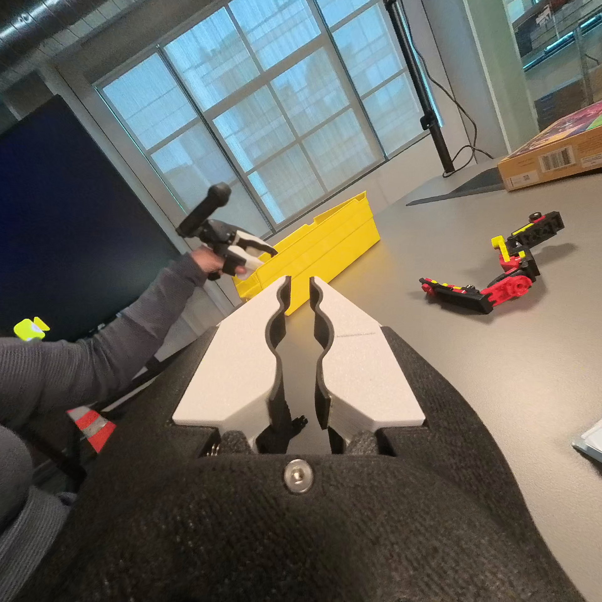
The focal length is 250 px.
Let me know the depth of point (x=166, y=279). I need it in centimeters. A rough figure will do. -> 46
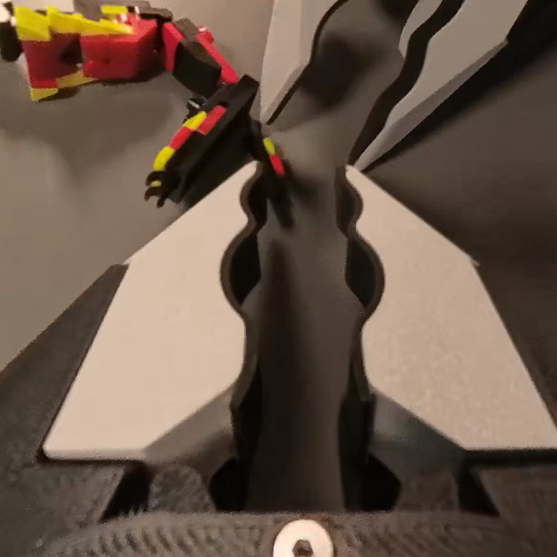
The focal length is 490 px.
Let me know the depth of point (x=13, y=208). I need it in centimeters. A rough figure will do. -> 15
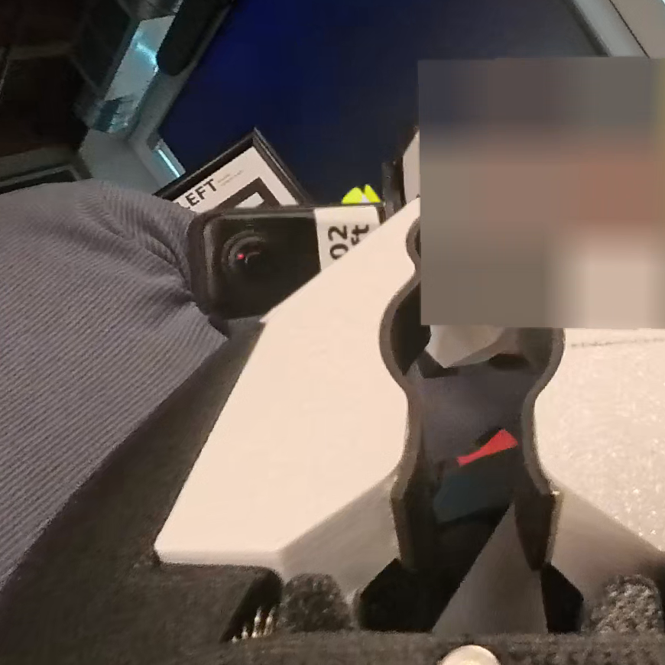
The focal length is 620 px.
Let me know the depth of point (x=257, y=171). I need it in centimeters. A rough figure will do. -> 106
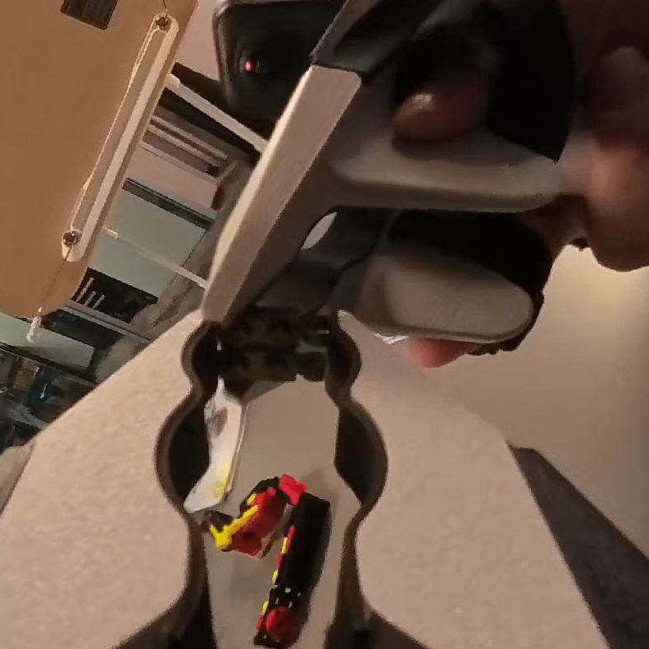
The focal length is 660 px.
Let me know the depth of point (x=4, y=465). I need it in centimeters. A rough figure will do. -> 9
